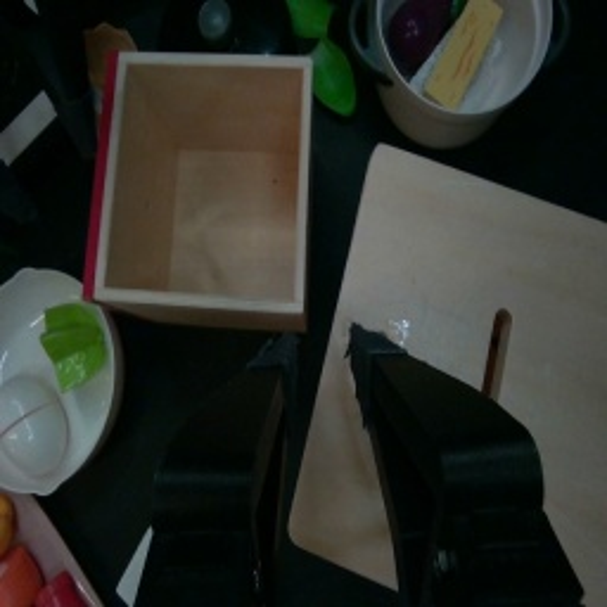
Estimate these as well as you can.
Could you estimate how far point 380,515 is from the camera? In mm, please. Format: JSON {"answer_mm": 167}
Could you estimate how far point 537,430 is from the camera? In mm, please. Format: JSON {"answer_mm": 166}
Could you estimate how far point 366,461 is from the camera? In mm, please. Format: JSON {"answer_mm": 171}
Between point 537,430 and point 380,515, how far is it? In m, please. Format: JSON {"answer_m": 0.076}
